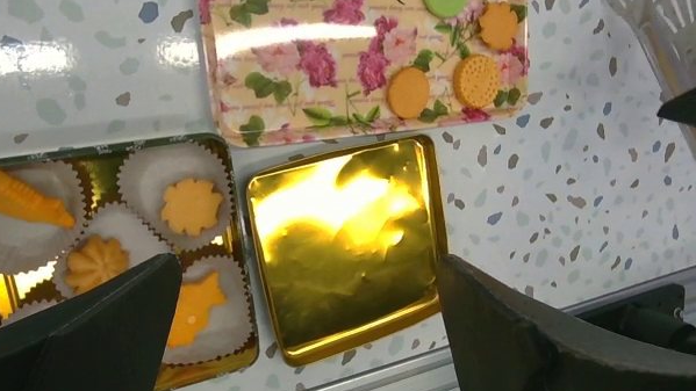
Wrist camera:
When the orange cookie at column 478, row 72 is dragged toward the photo's centre, which side of it trails, right or left? right
Which side of the image centre is crowded by the orange cookie, left or right? right
